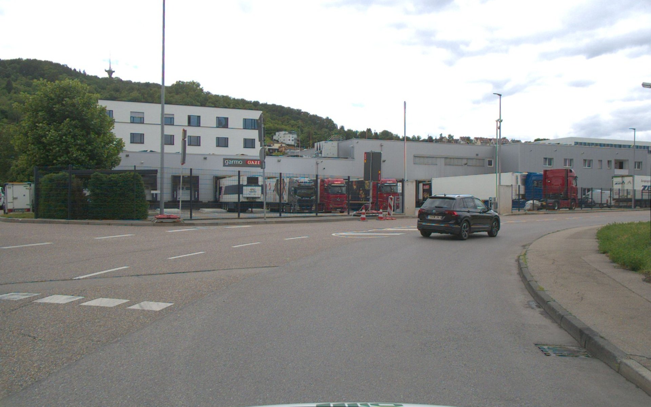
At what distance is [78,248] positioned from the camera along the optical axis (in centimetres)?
1366

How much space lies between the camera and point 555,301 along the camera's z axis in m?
8.24

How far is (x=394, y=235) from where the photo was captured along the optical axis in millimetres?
21249

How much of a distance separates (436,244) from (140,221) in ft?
37.2

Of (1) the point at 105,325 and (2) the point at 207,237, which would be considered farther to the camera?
(2) the point at 207,237

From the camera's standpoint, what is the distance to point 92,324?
20.6ft

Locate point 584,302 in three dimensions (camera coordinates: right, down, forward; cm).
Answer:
(367, 142, 793)

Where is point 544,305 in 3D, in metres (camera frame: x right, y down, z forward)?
(3.31, 1.56, 8.48)

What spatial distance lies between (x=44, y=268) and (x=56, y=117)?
103ft

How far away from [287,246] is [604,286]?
868 cm

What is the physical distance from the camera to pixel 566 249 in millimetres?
15728

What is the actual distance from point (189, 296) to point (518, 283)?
6.33 m

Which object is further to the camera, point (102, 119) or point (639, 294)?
point (102, 119)

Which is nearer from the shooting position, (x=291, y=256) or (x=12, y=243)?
(x=291, y=256)

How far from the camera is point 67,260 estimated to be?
11.3m

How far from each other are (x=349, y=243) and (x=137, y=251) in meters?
6.54

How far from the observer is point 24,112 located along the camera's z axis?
37520mm

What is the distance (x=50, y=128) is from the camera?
120ft

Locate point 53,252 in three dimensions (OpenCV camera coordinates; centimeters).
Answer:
(-637, 116, 1260)

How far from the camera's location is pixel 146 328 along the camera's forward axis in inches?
242

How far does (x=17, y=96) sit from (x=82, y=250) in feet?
93.3

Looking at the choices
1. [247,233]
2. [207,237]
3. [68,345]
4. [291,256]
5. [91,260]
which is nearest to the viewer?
[68,345]

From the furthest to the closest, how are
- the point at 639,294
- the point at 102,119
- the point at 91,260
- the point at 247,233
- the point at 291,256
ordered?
the point at 102,119, the point at 247,233, the point at 291,256, the point at 91,260, the point at 639,294
